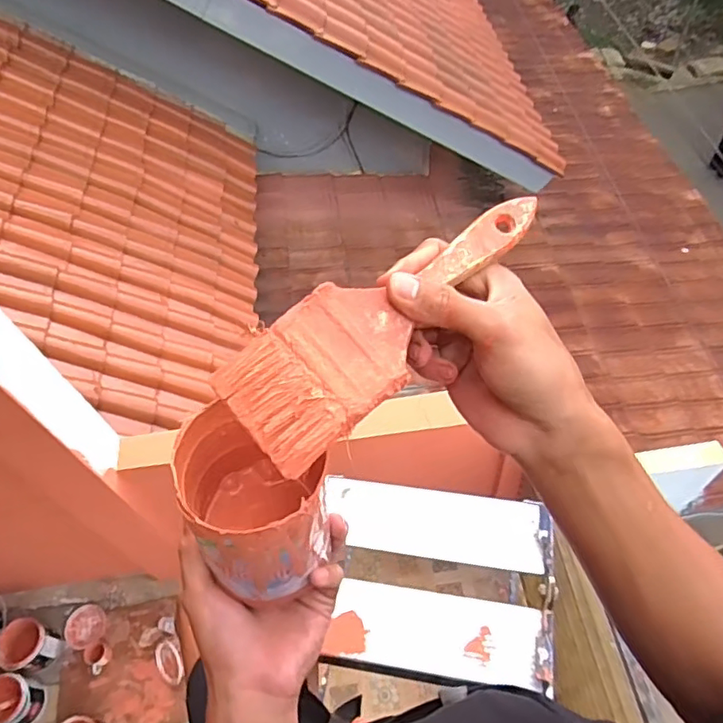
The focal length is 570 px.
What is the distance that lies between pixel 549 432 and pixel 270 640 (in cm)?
22.3

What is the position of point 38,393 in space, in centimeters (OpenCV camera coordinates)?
(-82.4, 8.2, 146.4)

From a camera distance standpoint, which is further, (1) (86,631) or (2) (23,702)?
(1) (86,631)

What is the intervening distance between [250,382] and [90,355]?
2413mm

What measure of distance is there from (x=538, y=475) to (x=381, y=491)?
1.342 feet

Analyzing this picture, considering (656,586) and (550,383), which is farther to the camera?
(656,586)

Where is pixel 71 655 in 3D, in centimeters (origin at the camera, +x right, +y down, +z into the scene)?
(-117.7, 119.3, 233.3)

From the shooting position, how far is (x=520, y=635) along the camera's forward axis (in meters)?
0.601

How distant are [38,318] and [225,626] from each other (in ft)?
7.858

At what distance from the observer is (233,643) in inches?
14.23

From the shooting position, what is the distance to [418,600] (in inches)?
25.18

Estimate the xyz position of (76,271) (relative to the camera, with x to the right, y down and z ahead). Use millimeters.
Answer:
(-1315, -416, 2645)

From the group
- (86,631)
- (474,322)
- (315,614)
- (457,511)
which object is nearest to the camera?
(474,322)

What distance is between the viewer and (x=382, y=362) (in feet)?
0.928

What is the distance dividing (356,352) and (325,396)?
28mm

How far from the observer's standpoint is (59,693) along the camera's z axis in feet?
7.470

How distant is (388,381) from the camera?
28.2cm

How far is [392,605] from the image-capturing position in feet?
2.085

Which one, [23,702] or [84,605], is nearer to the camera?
[23,702]

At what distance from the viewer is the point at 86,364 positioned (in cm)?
241.1

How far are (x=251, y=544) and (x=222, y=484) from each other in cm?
9.7

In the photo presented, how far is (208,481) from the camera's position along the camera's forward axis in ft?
1.267

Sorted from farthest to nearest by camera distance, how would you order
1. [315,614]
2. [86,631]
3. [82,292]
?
[82,292] → [86,631] → [315,614]
